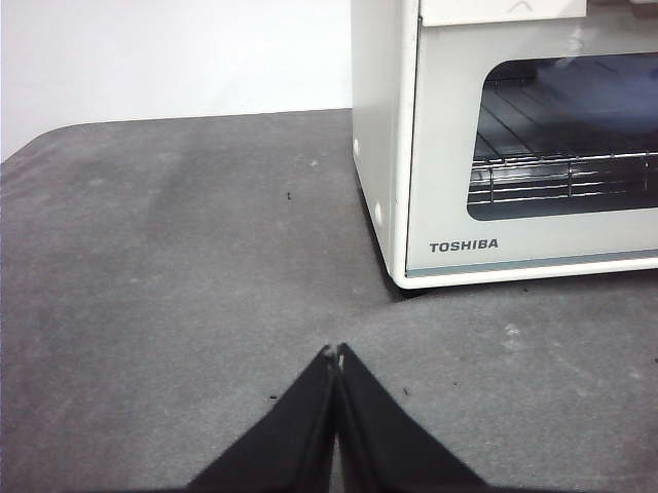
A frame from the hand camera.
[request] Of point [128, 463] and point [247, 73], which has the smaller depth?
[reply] Point [128, 463]
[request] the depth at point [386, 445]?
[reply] About 2.9 inches
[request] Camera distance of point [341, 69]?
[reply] About 25.7 inches
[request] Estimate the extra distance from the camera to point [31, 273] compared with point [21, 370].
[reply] About 3.3 inches
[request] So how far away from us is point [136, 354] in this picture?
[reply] About 11.3 inches
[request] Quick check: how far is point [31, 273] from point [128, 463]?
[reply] About 8.2 inches
